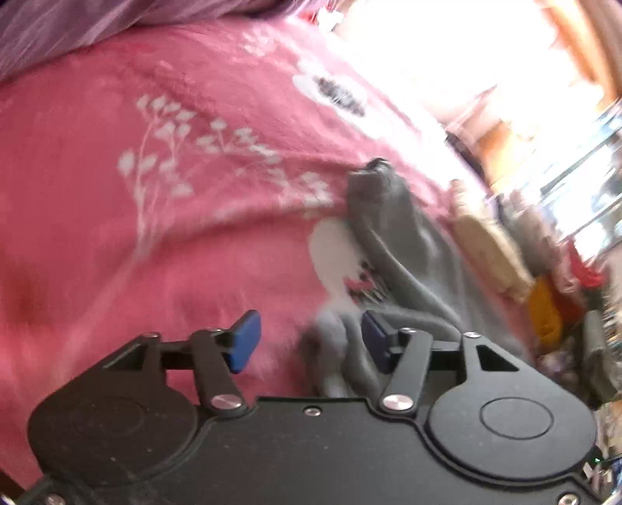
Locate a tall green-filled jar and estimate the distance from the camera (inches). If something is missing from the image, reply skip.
skip
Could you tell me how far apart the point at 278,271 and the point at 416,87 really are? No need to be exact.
about 130 inches
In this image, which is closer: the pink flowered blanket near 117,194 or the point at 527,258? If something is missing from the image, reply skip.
the pink flowered blanket near 117,194
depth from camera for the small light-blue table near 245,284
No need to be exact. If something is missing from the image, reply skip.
skip
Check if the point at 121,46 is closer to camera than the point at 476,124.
yes
